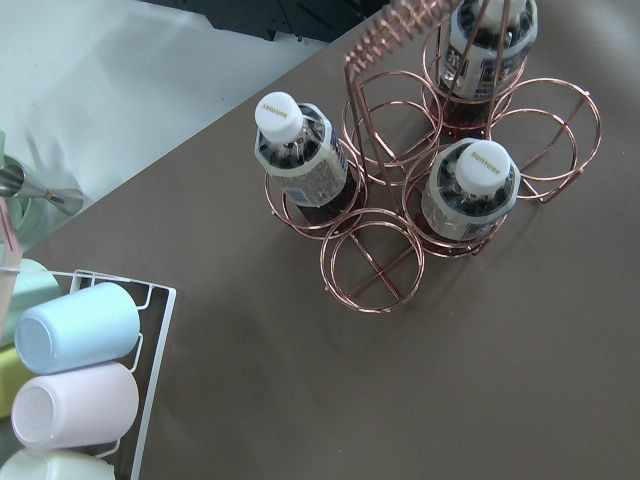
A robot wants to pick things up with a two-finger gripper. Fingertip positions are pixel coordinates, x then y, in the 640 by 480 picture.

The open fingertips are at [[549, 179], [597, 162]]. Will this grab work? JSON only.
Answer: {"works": false, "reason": "slips"}

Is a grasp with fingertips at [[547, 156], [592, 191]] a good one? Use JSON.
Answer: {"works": true}

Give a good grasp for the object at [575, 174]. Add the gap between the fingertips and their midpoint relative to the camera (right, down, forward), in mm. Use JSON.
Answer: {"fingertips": [[559, 161], [586, 181]], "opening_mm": 31, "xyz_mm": [249, -70, 459]}

